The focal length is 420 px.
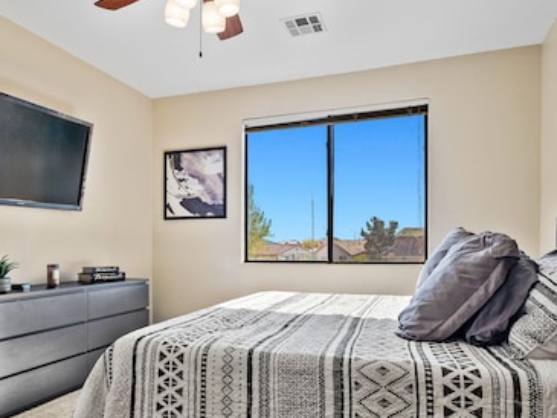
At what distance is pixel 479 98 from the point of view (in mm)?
3875

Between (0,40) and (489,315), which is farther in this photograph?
(0,40)

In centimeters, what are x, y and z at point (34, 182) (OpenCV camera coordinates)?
(-191, -20, 323)

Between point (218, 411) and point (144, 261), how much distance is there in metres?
3.41

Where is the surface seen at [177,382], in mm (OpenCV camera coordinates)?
(-371, 635, 1478)

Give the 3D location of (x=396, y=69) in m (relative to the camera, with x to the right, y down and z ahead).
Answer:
(1.06, -1.25, 4.11)

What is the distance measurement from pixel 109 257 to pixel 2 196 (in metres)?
1.27

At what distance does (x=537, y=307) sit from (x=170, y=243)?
380 centimetres

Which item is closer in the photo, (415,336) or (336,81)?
(415,336)

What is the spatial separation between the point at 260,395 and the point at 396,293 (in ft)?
9.13

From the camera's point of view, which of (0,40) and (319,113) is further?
(319,113)

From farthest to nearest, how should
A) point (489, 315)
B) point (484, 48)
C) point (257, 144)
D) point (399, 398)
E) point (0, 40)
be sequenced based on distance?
point (257, 144)
point (484, 48)
point (0, 40)
point (489, 315)
point (399, 398)

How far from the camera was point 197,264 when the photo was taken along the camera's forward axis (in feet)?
14.9

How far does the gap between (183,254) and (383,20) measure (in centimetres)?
291

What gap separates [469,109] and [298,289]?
7.31 ft

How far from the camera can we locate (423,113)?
4034mm

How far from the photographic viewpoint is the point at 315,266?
13.8ft

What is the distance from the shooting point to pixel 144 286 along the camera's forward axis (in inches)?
151

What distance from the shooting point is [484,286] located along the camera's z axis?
1.68 meters

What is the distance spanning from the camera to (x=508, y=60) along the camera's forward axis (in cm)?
382

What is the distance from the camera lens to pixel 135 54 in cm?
375

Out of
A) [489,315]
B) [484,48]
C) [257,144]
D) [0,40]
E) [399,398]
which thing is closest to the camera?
[399,398]

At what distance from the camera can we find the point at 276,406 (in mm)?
1382
